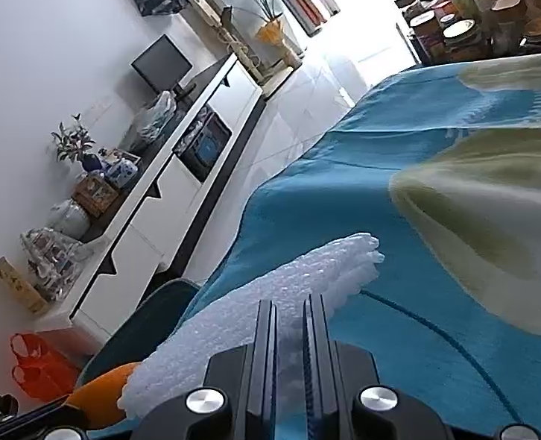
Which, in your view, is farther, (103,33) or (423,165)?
(103,33)

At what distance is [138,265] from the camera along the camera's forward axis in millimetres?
1833

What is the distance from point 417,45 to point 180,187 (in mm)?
1388

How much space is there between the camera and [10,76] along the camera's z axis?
189.1cm

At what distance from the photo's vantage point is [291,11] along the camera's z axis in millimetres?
3340

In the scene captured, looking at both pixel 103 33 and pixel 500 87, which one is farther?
pixel 103 33

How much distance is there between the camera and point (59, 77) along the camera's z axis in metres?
2.13

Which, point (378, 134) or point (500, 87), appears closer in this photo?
point (500, 87)

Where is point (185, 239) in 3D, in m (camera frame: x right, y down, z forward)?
(-0.389, 0.092, 2.087)

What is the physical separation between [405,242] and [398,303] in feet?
0.12

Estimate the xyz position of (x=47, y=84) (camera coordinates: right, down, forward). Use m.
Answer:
(-1.141, -0.674, 2.061)

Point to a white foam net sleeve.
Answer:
[282,289]

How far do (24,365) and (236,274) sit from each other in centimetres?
153.1

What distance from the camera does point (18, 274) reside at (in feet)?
5.32

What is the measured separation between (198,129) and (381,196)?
217.1 centimetres

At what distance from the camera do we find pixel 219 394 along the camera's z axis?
82 mm

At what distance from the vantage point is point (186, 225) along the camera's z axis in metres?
2.10

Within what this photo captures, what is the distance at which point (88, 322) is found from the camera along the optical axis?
1582 mm
